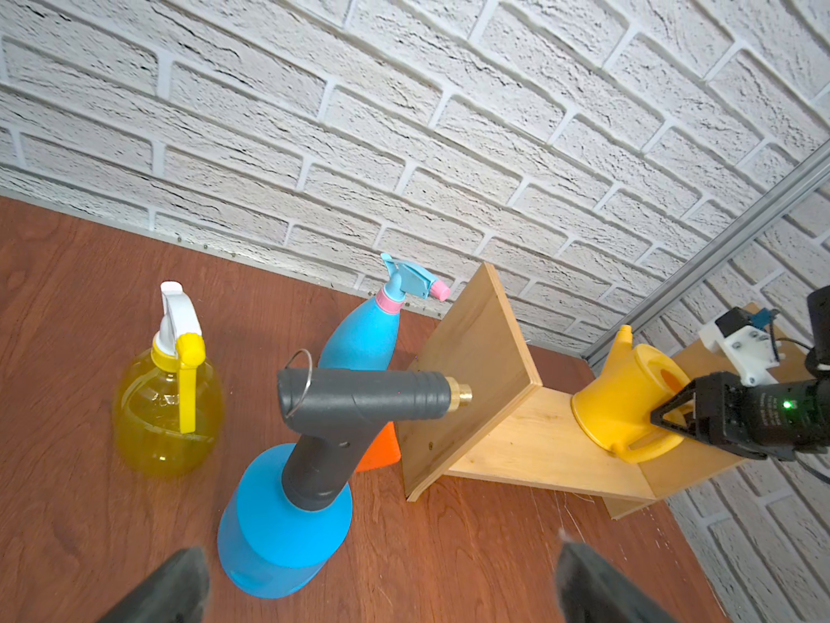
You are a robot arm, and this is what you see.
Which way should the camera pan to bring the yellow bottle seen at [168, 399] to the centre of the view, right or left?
left

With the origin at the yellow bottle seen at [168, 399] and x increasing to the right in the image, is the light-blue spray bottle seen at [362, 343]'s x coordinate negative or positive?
positive

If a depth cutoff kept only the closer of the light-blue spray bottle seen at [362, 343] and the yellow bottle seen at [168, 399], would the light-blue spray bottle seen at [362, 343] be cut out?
yes

